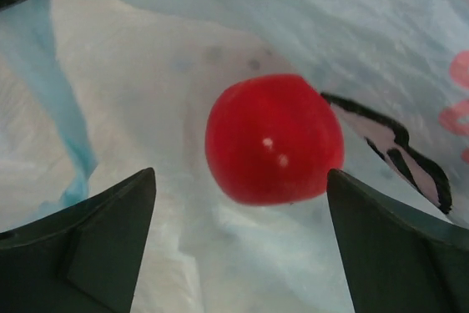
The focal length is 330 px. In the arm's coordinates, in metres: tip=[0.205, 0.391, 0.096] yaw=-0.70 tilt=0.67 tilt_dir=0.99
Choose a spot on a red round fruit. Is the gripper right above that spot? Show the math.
Red round fruit: at (273, 139)
Where the gripper would land: (244, 165)
Error right in the image ≈ 0.015 m
Error up in the image ≈ 0.014 m
Image right, in the arm's axes = (cos(yaw), sin(yaw)) = (cos(-0.70), sin(-0.70)) = (0.765, -0.644)
Image up, in the arm's axes = (-sin(yaw), cos(yaw)) = (0.644, 0.765)
Move = error right * image right + error up * image up = 0.015 * (0.765, -0.644) + 0.014 * (0.644, 0.765) = (0.020, 0.001) m
New position = tip + move = (0.205, 0.391) + (0.020, 0.001) = (0.225, 0.392) m
Length of the move = sqrt(0.020^2 + 0.001^2) = 0.02002 m
Lined up (within 0.02 m)? 0.02002 >= 0.02, so no
